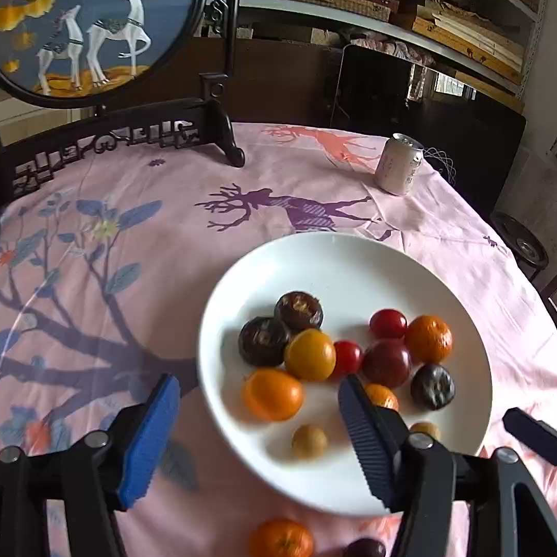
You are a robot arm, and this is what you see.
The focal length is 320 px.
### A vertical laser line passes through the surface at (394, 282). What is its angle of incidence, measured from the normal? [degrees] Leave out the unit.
33

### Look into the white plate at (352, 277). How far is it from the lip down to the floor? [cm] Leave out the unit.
2.9

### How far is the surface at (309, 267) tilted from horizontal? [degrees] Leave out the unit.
32

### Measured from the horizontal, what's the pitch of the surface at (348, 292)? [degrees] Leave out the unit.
5

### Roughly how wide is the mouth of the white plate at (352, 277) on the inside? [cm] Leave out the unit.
24.1

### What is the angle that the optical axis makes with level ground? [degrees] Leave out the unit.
47

